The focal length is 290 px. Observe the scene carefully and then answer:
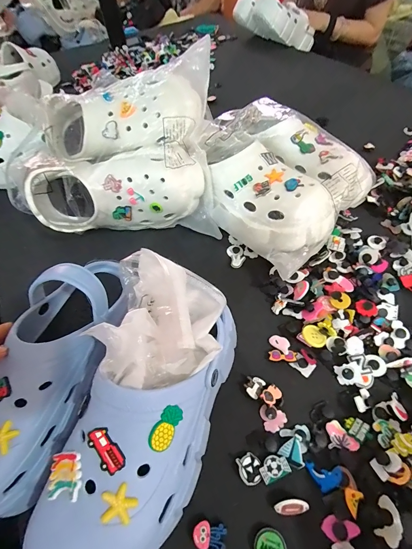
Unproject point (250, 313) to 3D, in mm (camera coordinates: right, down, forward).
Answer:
(60, 52, 381)

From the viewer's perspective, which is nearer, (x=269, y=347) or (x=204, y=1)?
(x=269, y=347)

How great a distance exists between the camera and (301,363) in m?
0.33

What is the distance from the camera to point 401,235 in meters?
0.44

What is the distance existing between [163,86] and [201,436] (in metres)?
0.45

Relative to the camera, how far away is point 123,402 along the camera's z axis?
0.22 meters

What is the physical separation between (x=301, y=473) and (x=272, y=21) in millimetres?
1170

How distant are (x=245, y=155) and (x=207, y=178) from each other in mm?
67

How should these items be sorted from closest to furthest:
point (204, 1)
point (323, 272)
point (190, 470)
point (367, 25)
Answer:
point (190, 470), point (323, 272), point (367, 25), point (204, 1)

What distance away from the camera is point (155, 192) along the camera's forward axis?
40.7 centimetres

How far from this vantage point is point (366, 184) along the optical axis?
0.43 metres

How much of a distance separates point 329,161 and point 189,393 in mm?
379

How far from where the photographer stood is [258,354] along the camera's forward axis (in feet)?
1.13

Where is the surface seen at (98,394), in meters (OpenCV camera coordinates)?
(-0.084, 0.094, 0.224)

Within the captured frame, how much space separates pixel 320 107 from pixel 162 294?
0.68m

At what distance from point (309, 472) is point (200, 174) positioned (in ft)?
1.25

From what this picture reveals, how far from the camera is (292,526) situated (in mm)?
253

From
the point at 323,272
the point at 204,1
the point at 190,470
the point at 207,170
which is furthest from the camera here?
the point at 204,1

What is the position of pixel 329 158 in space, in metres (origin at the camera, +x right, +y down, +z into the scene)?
(0.183, -0.173, 0.423)

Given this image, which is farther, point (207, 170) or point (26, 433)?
point (207, 170)

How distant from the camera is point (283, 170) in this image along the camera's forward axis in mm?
403

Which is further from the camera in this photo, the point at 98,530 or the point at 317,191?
the point at 317,191

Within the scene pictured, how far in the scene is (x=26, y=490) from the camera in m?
0.24
